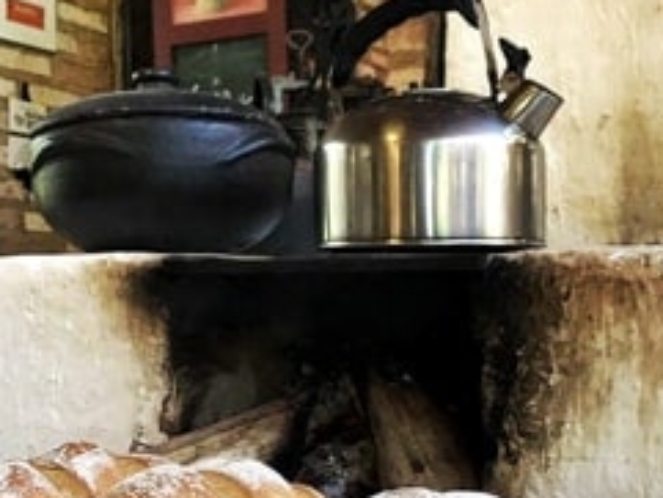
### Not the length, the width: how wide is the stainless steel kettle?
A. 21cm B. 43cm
A

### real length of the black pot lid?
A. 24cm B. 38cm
A

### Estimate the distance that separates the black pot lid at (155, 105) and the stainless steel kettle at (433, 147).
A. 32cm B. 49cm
A

